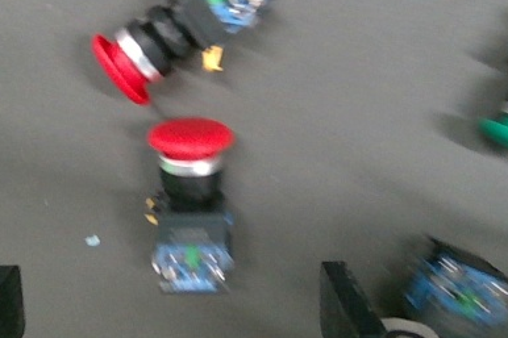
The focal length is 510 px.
To get the red cap seen at (115, 62) centred in the shot as soon as possible, should the camera turn left or right?
Answer: Left.
To grab the red cap seen at (115, 62), should the gripper move toward the right or left side of the image?
Answer: Left.
